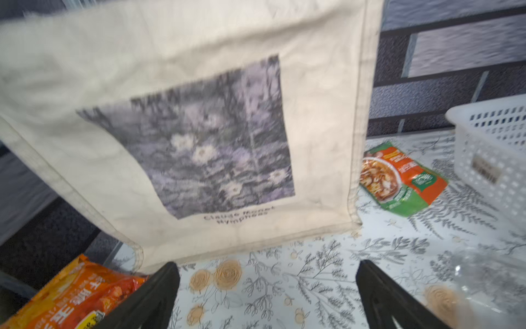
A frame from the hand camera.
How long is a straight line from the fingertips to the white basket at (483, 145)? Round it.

33 cm.

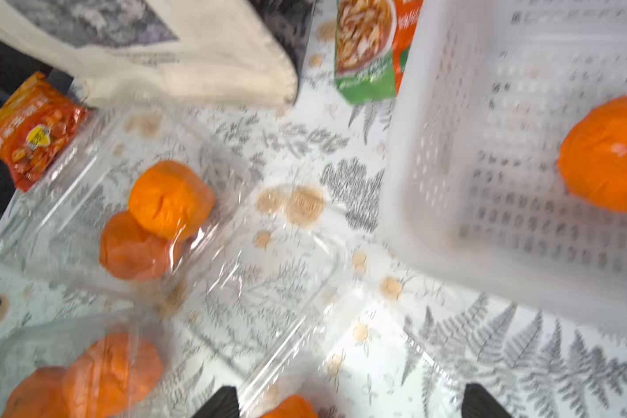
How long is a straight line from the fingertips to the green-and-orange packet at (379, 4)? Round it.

35 cm.

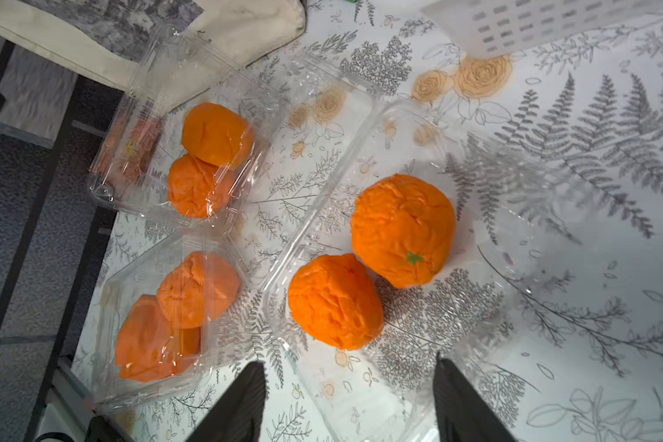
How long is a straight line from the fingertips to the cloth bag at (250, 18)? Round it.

41 cm.

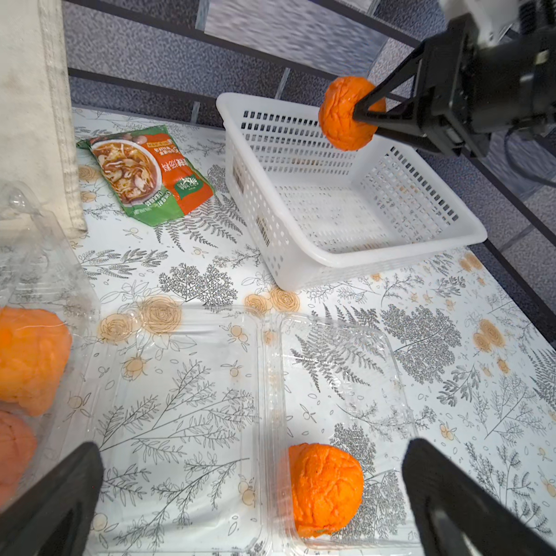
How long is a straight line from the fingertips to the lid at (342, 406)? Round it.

25 cm.

